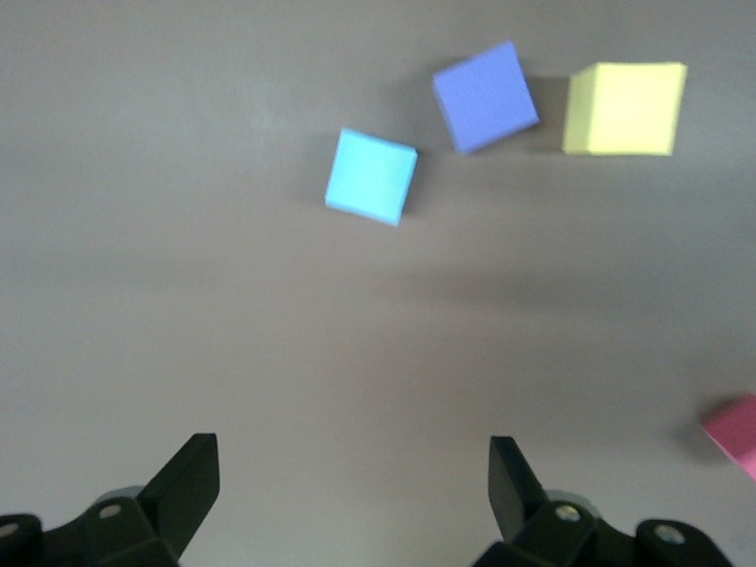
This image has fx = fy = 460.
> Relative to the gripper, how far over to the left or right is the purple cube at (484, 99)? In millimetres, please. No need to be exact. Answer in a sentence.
The side offset from the fingertips to the purple cube at (484, 99) works out to 88 mm to the right.
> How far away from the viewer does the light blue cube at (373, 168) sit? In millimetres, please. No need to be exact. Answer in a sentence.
From the lens, the light blue cube at (373, 168) is about 363 mm away.
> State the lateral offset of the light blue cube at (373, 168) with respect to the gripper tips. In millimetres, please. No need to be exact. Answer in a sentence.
Lining my fingers up with the light blue cube at (373, 168) takes a sideways move of 4 mm to the right.
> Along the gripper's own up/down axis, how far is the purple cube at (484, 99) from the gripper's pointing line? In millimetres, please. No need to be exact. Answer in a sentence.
For the arm to point straight at the purple cube at (484, 99), its up/down shift in the gripper's own frame is 188 mm up.
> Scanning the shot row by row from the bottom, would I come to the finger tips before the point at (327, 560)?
No.
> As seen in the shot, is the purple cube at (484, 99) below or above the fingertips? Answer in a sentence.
In the shot, the purple cube at (484, 99) is above the fingertips.
